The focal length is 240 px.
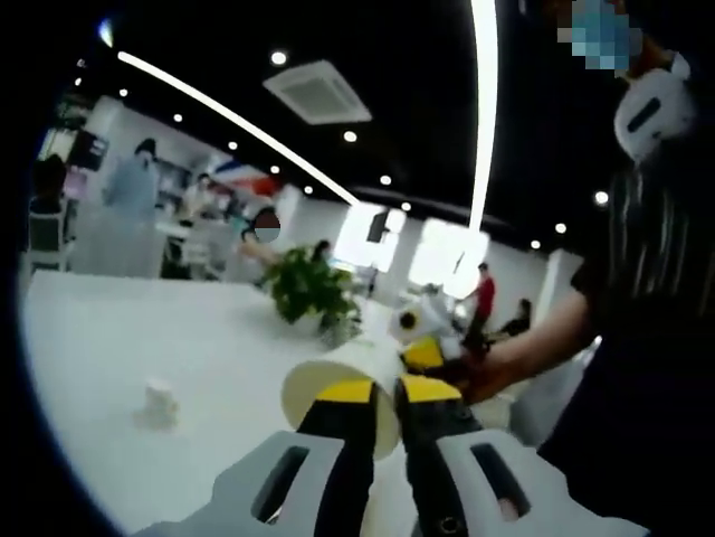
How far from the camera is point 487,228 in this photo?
4972 millimetres

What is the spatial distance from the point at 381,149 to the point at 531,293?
424.6 cm

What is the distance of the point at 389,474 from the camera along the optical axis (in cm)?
31.1

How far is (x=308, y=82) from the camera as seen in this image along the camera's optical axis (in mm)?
1542

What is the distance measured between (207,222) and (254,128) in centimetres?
181.8

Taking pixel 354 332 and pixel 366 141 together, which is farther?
pixel 366 141

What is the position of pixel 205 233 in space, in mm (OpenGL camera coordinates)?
(-1929, 457, -2029)

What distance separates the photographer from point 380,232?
223.3 cm

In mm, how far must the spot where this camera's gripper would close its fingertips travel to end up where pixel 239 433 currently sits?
368

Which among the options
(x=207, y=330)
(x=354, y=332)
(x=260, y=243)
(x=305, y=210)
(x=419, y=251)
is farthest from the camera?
(x=305, y=210)

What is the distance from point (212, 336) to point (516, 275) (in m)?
5.389

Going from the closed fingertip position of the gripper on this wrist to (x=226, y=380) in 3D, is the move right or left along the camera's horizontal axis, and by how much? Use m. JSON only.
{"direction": "left", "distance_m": 0.345}

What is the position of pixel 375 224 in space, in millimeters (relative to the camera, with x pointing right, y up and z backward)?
(-64, 515, -2372)

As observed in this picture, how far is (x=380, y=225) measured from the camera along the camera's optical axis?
2257 millimetres

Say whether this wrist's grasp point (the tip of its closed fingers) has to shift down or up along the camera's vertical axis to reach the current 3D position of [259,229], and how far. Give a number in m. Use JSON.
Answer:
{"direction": "up", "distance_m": 0.385}

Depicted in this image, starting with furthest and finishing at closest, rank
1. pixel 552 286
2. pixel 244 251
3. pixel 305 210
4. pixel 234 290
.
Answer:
pixel 305 210 > pixel 552 286 > pixel 244 251 > pixel 234 290

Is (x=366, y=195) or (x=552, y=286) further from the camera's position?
(x=366, y=195)

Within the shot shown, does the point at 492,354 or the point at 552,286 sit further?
the point at 552,286

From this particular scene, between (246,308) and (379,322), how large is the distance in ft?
2.556

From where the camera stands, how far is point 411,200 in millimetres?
5033

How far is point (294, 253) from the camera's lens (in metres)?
0.855

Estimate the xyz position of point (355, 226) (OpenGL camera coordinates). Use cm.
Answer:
(-64.4, 118.7, -569.8)

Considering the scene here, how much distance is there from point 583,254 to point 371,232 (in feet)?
14.869

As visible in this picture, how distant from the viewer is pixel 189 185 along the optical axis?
3228 millimetres

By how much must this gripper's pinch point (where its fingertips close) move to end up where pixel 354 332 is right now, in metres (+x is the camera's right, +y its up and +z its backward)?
(-0.102, -0.167, -0.757)

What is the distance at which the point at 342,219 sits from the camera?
5858 mm

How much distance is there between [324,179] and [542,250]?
16.770 ft
